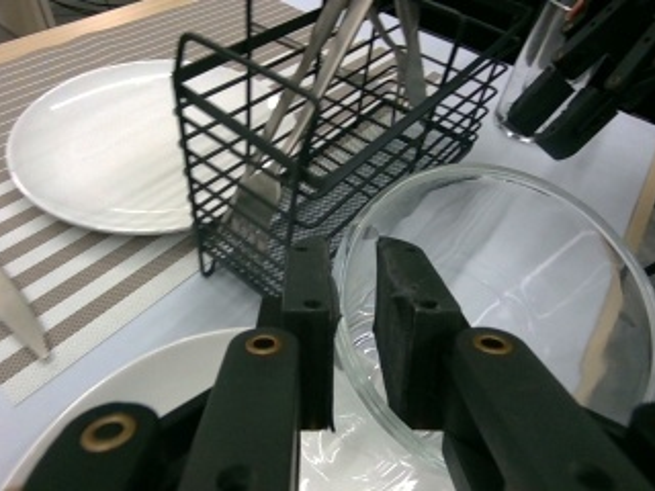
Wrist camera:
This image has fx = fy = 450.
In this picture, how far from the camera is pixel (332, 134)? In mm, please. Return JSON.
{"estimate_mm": 372}
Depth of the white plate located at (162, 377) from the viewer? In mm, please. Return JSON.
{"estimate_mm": 207}
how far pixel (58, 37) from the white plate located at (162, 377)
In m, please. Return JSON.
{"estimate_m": 0.395}
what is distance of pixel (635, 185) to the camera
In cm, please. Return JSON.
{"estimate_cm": 37.9}
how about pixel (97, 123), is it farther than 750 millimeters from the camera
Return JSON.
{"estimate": false}
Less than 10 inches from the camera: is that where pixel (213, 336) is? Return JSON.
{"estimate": true}
